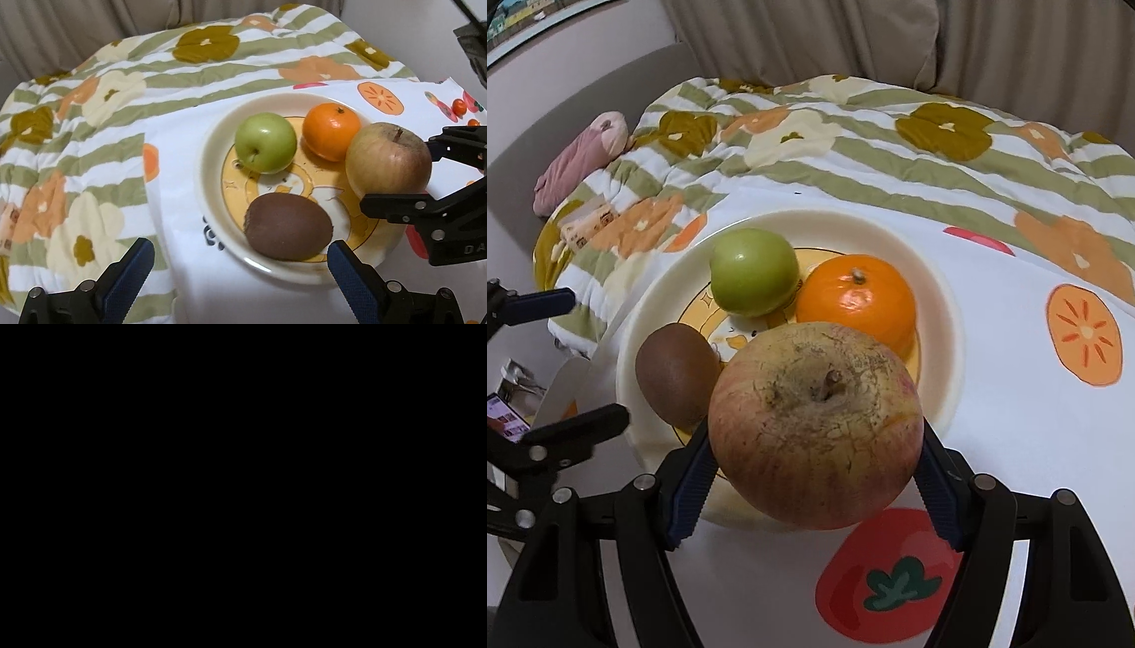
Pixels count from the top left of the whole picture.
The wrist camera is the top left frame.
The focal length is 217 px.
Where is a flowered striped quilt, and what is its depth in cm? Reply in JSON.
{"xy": [102, 106], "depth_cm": 57.8}
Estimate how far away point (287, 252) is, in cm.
13.6
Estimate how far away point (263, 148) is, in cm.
16.7
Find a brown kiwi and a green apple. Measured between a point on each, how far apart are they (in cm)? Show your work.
Brown kiwi: pixel (288, 227), depth ≈ 13.8 cm
Green apple: pixel (265, 141), depth ≈ 16.6 cm
Difference across the image ≈ 6.3 cm
Depth difference = 16.6 − 13.8 = 2.8 cm
Straight-line distance = √(difference across the image² + depth difference²) = √(6.3² + 2.8²) = 6.9 cm
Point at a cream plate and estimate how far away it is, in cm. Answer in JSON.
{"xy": [215, 183], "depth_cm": 18.7}
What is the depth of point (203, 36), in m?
0.71
